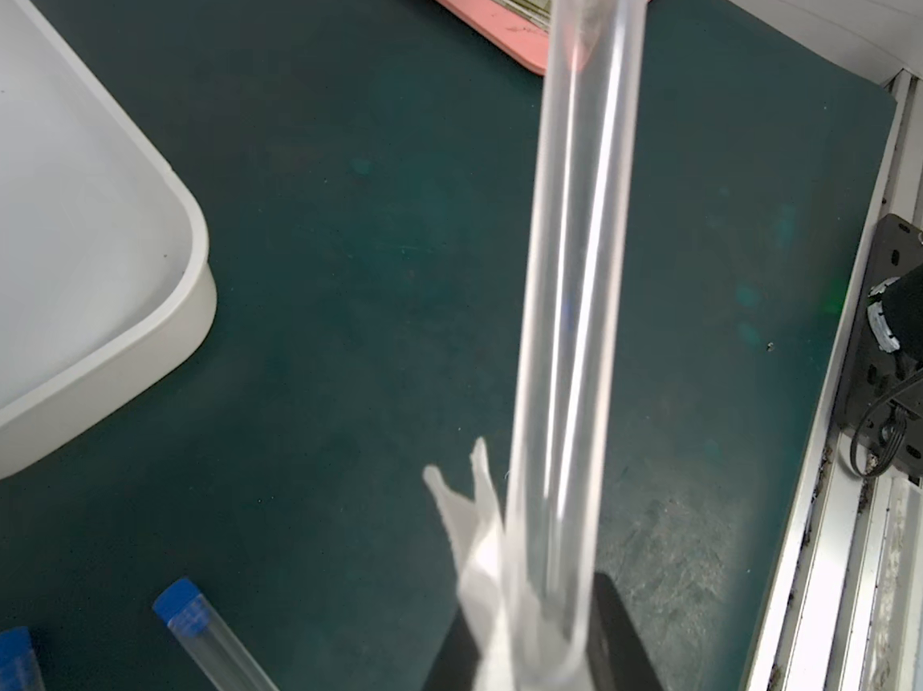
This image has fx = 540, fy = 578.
Can you tell how far the small blue cap at column 5, row 656 is from the camera? Roughly is fine. That's 213 millimeters.
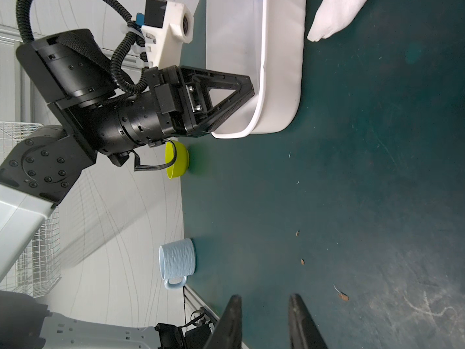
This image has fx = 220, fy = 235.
Can you tell how far the white cloth at column 342, row 4 is from the camera? Roughly is fine. That's 200 millimeters.
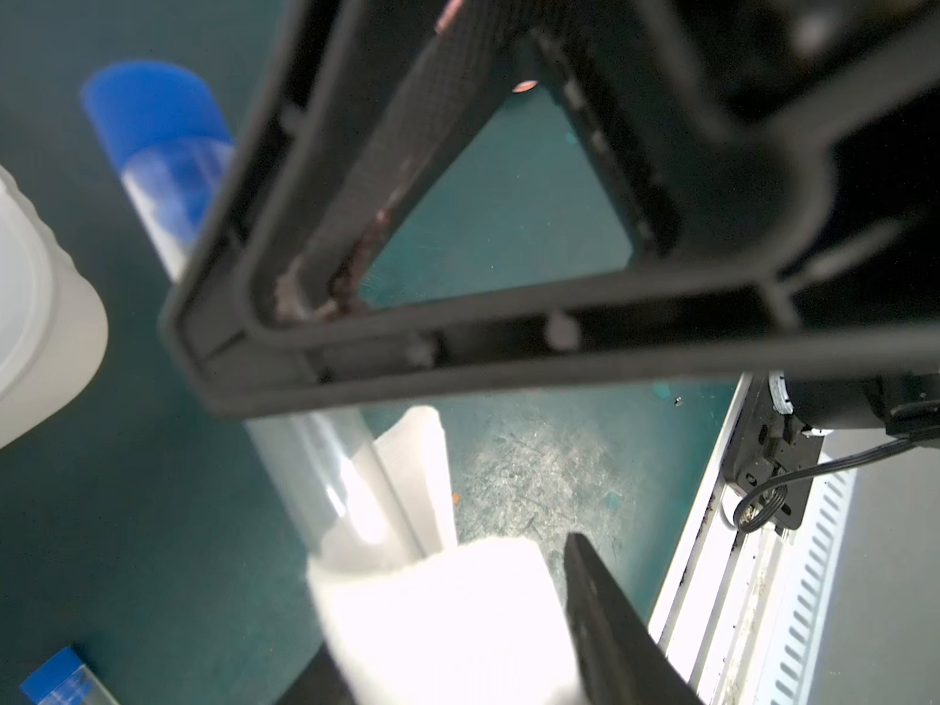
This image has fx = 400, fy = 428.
Can you tell how far the small blue cap at column 158, row 111 is from the camera? Roughly is fine. That's 50 millimeters.
